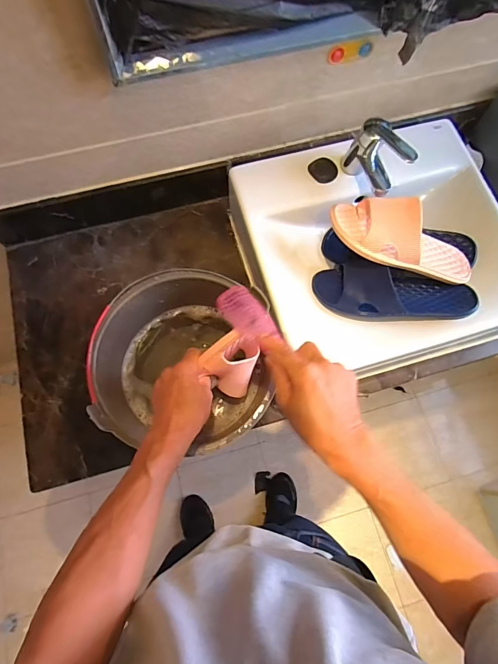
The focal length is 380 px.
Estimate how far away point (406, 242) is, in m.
0.573
